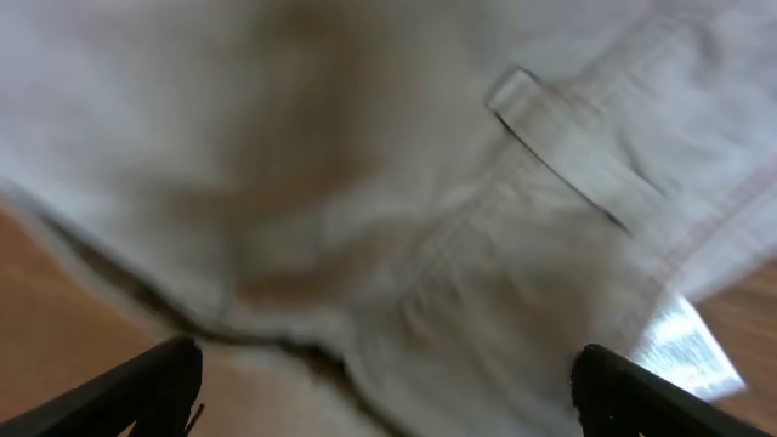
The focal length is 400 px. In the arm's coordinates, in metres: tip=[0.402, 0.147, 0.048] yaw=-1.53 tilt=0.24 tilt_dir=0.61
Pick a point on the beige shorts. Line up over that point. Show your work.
Beige shorts: pixel (401, 208)
Spot straight below the gripper: (408, 266)
Offset right in the image ≈ -0.003 m
Offset up in the image ≈ 0.023 m
Image right, in the arm's axes = (cos(yaw), sin(yaw)) = (cos(-1.53), sin(-1.53)) = (0.041, -0.999)
Image up, in the arm's axes = (-sin(yaw), cos(yaw)) = (0.999, 0.041)
Move = offset right × image right + offset up × image up = -0.003 × (0.041, -0.999) + 0.023 × (0.999, 0.041) = (0.023, 0.004) m
New position = tip + move = (0.402, 0.147) + (0.023, 0.004) = (0.425, 0.151) m
Distance to move = √(0.023² + 0.004²) = 0.023 m
Lined up before the move (within 0.02 m)? 0.023 ≥ 0.02, so no
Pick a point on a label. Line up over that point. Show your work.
Label: pixel (686, 346)
Spot straight below the gripper: (408, 266)
Offset right in the image ≈ 0.102 m
Offset up in the image ≈ -0.022 m
Image right, in the arm's axes = (cos(yaw), sin(yaw)) = (cos(-1.53), sin(-1.53)) = (0.041, -0.999)
Image up, in the arm's axes = (-sin(yaw), cos(yaw)) = (0.999, 0.041)
Move = offset right × image right + offset up × image up = 0.102 × (0.041, -0.999) + (-0.022) × (0.999, 0.041) = (-0.018, -0.103) m
New position = tip + move = (0.402, 0.147) + (-0.018, -0.103) = (0.384, 0.044) m
Distance to move = √((-0.018)² + (-0.103)²) = 0.105 m
Lined up before the move (within 0.02 m)? 0.105 ≥ 0.02, so no
